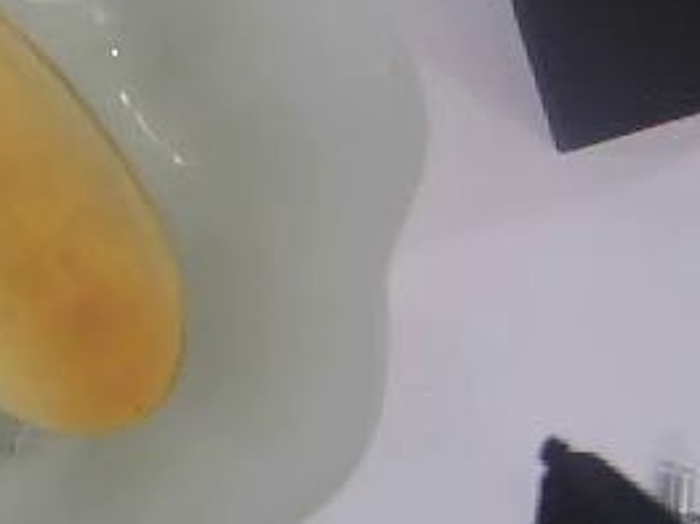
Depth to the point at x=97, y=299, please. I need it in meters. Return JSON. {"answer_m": 0.251}
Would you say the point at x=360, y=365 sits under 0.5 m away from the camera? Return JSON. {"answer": true}
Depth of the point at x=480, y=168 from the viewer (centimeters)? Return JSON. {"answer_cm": 34.1}
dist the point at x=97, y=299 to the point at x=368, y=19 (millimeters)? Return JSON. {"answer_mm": 82}
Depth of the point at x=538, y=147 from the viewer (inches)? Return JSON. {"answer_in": 13.6}
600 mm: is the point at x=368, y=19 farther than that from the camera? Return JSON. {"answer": false}
